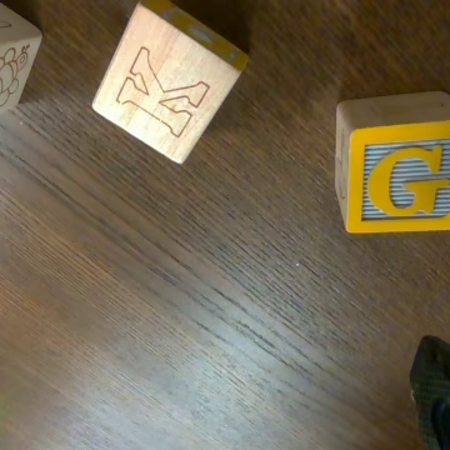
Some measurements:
How far does the hand need to go straight ahead to be even with the cube @ (409, 136)? [inches] 1.2 inches from the fingertips.
The block @ (176, 66) — depth? [inches] I'd say 4.1 inches.
I'm aiming for the cube @ (409, 136): left or right from here? Right, judging by the image.
Up or down, in the image from the gripper's camera, to point the fingers at the block @ (176, 66)? Up.
Wrist camera view: which way, up or down, to aim the gripper at the cube @ (409, 136)? Shift up, then it points at the cube @ (409, 136).
